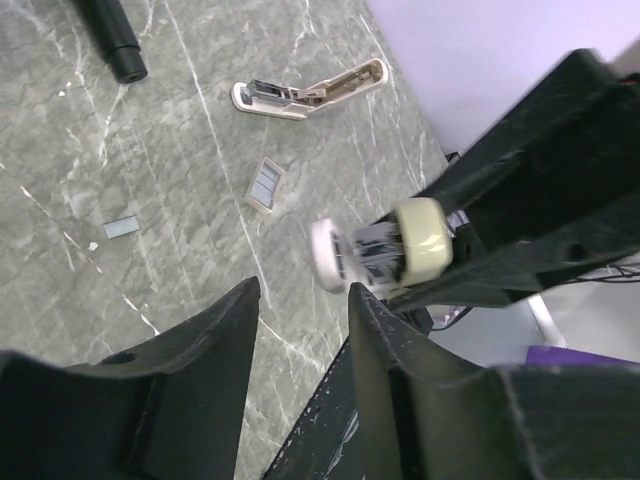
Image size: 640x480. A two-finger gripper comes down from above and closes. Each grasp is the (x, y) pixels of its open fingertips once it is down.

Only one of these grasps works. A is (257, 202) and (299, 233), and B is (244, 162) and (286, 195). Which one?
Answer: B

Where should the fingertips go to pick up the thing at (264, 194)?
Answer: [[243, 173], [282, 201]]

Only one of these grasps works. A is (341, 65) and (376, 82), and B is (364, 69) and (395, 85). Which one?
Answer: A

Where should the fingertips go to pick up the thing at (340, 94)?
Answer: [[284, 82], [290, 123]]

